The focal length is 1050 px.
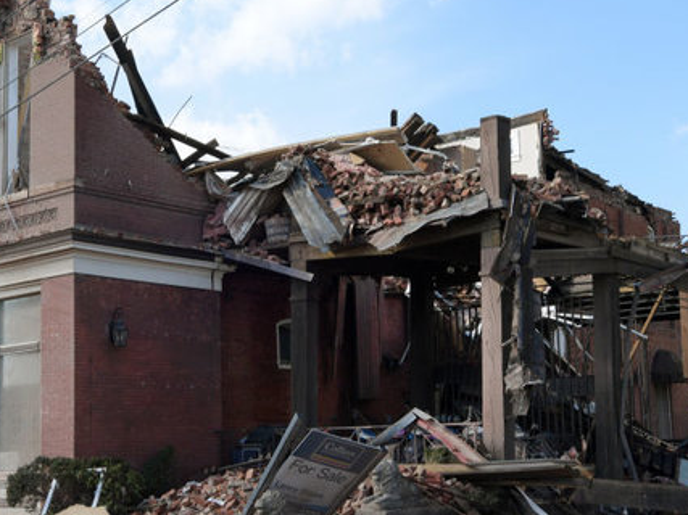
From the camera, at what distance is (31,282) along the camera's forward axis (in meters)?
15.4

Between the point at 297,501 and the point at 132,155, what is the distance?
288 inches

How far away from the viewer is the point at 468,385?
18.6 m

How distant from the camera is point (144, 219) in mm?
16245

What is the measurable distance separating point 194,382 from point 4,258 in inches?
139

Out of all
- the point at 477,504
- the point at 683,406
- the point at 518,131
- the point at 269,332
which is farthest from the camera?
the point at 683,406

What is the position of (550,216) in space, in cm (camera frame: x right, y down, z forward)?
(274, -55, 1442)

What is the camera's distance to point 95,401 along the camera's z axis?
14731 mm

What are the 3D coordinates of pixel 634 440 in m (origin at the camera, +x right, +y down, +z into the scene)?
(4.51, 2.87, 16.99)

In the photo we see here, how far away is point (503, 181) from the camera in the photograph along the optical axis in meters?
13.6

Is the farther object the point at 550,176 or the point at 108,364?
the point at 550,176

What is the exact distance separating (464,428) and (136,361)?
4.88 meters

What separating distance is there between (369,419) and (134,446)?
16.7ft

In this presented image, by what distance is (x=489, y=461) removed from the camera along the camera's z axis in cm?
1328

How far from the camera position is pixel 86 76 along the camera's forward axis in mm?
15785

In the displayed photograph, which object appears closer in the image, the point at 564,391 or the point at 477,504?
the point at 477,504

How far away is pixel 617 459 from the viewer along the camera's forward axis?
582 inches

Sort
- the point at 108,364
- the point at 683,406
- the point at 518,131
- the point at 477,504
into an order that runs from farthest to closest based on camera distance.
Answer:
the point at 683,406
the point at 518,131
the point at 108,364
the point at 477,504

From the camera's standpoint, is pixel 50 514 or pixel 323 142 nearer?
pixel 50 514

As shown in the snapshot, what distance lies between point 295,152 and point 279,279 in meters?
2.32

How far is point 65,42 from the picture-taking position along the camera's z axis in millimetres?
15908

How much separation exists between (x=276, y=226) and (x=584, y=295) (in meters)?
6.52

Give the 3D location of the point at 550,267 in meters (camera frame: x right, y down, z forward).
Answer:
(2.66, 0.14, 14.02)
